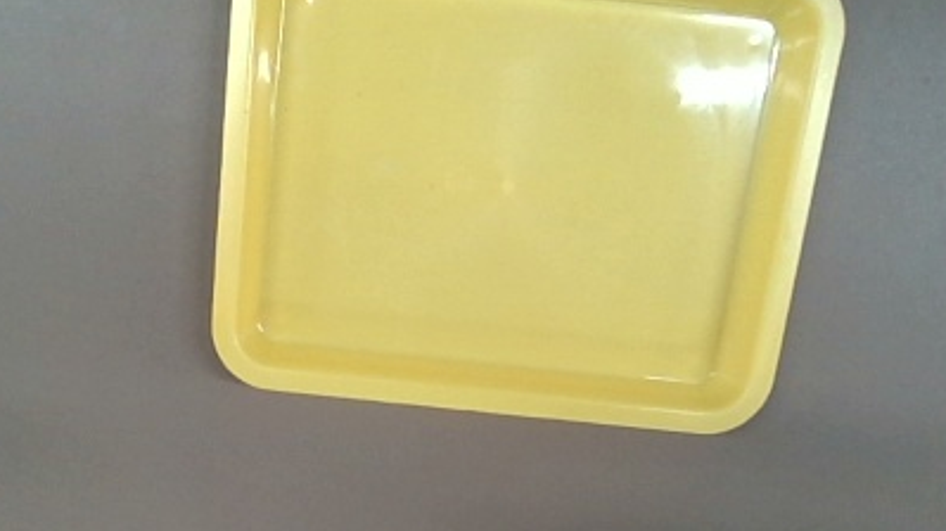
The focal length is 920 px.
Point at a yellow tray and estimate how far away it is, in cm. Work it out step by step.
Location: (518, 169)
Edges: (223, 146), (806, 203)
Span in pixels = √((806 - 223)² + (203 - 146)²) = 586 px
Actual span ≈ 33.3 cm
Depth = focal length · actual span / span in pixels = 920 · 33.3 / 586 = 52.3 cm
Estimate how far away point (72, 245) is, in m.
0.563
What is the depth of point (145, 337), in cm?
57.5
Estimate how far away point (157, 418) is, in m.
0.586
